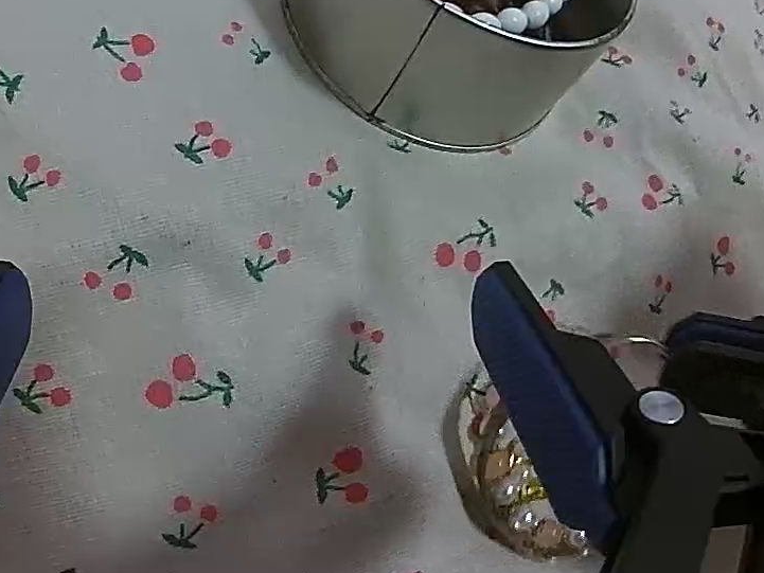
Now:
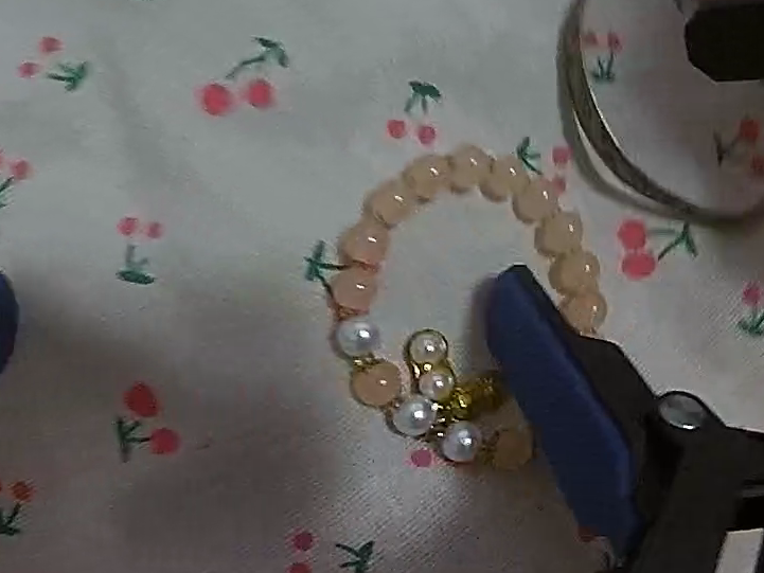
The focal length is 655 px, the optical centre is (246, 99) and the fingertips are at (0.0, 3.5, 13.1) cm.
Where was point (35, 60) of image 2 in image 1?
[320, 174]
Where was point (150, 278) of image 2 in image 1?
[368, 371]
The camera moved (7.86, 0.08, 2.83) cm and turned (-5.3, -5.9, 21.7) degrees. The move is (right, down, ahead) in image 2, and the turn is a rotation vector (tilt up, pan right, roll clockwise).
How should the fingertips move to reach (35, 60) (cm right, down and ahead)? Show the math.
Match in image 1: (320, 174)
Lens distortion: small
With the camera's turn undone = (320, 174) rotated by (5.3, 5.9, -21.7) degrees = (399, 69)
Disparity in x = 399 − 35 = 364 px
Pixels from centre = 399 − 246 = 153 px
Depth = (focal length × move right − pixels from centre × move ahead) ÷ disparity = (655 × 7.86 − 153 × 2.83) ÷ 364 = (5148.3 − 432.99) ÷ 364 = 4715.31 ÷ 364 = 13.0 cm
Right of the camera = (x − centre x) × depth ÷ focal length = (35 − 246) × 13.0 ÷ 655 = -4.2 cm
Down from the camera = (y − centre y) × depth ÷ focal length = (60 − 99) × 13.0 ÷ 655 = -0.8 cm
Offset = (right, down, depth) − fingertips = (-4.2, -0.8, 13.0) − (0.0, 3.5, 13.1) = (-4.2, -4.3, -0.1) cm
Between the fingers? no
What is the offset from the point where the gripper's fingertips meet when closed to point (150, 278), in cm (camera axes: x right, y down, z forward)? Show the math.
Match in image 1: (368, 371)
Lens distortion: large, but it has little effect on this depth
With the camera's turn undone = (368, 371) rotated by (5.3, 5.9, -21.7) degrees = (515, 235)
Disparity in x = 515 − 150 = 365 px
Pixels from centre = 515 − 246 = 269 px
Depth = (focal length × move right − pixels from centre × move ahead) ÷ disparity = (655 × 7.86 − 269 × 2.83) ÷ 365 = (5148.3 − 761.27) ÷ 365 = 4387.03 ÷ 365 = 12.0 cm
Right of the camera = (x − centre x) × depth ÷ focal length = (150 − 246) × 12.0 ÷ 655 = -1.8 cm
Down from the camera = (y − centre y) × depth ÷ focal length = (278 − 99) × 12.0 ÷ 655 = 3.3 cm
Offset = (right, down, depth) − fingertips = (-1.8, 3.3, 12.0) − (0.0, 3.5, 13.1) = (-1.8, -0.2, -1.1) cm
Between the fingers? yes
